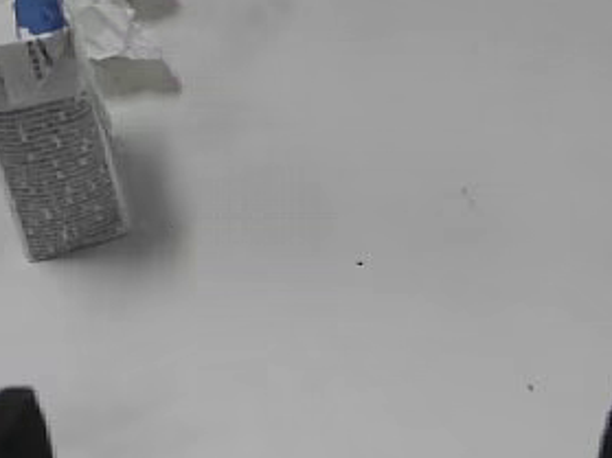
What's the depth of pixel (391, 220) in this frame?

about 413 mm

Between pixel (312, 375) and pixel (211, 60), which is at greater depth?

pixel (211, 60)

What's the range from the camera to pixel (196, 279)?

about 400 mm

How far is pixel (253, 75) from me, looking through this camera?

about 467 mm

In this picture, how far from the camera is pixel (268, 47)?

about 478 mm

